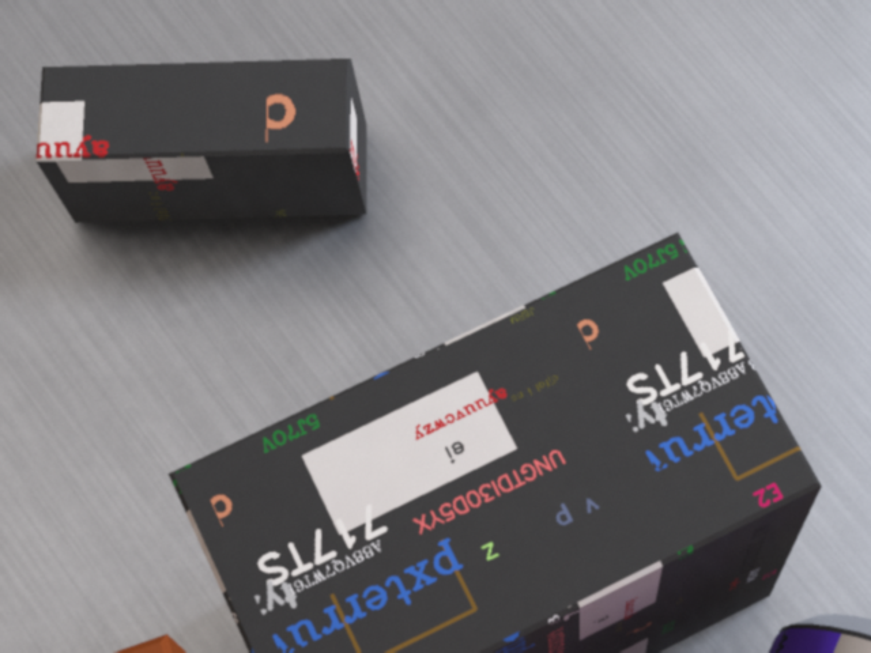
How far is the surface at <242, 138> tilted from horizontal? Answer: Around 0 deg.
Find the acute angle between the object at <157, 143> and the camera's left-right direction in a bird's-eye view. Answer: Around 0 deg.
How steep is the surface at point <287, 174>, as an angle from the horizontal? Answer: Around 90 deg.
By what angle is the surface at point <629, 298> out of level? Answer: Around 0 deg.
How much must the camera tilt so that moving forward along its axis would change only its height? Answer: Around 20 deg.
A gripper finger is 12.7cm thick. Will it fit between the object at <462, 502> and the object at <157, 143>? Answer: No.
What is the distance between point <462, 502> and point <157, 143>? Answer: Around 12.3cm.
